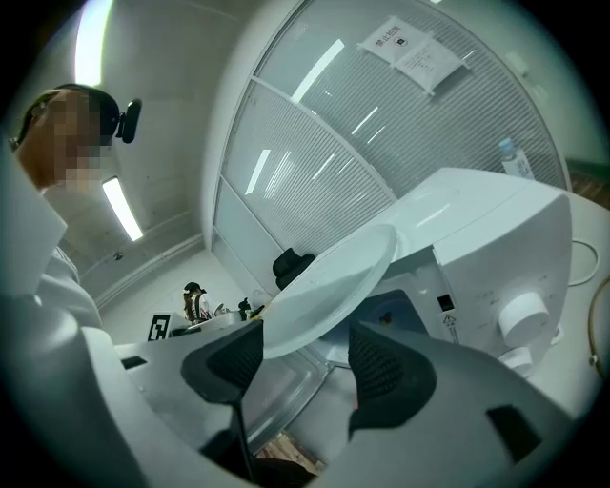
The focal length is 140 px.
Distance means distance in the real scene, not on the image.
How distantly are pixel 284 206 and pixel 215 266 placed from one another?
2666mm

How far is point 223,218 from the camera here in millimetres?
1865

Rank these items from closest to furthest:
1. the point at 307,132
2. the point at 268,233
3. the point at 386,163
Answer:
the point at 386,163 → the point at 307,132 → the point at 268,233

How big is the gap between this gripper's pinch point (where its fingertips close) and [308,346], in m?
0.290

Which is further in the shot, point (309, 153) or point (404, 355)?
point (309, 153)

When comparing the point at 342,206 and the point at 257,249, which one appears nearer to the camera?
the point at 342,206

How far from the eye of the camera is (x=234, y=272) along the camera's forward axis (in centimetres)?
265.6

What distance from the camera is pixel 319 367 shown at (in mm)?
315

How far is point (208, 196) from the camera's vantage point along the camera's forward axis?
179.9cm

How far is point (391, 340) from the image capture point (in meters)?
0.058

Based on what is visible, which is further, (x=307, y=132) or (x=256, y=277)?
(x=256, y=277)

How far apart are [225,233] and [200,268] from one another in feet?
4.791

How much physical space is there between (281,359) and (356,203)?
2.832ft

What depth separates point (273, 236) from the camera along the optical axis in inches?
57.04

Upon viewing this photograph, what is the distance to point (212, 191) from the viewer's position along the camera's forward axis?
1663 mm

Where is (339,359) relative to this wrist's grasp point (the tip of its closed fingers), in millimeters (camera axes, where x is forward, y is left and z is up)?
(198, -92, -221)

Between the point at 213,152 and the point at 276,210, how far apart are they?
1.105 meters

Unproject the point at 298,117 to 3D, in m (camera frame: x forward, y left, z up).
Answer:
(0.729, 0.044, 0.847)

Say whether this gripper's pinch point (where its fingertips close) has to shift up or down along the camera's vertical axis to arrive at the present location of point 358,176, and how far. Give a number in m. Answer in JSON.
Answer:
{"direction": "up", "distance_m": 0.477}

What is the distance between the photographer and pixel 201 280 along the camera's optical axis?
8.794 feet

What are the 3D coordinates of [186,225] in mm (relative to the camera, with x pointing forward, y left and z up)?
(2732, 2738, 569)

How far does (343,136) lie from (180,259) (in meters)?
3.626

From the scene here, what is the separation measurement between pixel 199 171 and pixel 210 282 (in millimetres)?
2225

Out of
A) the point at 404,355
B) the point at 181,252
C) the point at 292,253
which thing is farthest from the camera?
the point at 181,252

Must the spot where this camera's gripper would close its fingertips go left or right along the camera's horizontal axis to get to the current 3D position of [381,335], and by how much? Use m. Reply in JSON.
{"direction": "right", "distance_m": 0.048}

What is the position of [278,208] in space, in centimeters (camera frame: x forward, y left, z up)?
(121.5, 23.4, 36.5)

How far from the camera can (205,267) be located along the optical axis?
2.821m
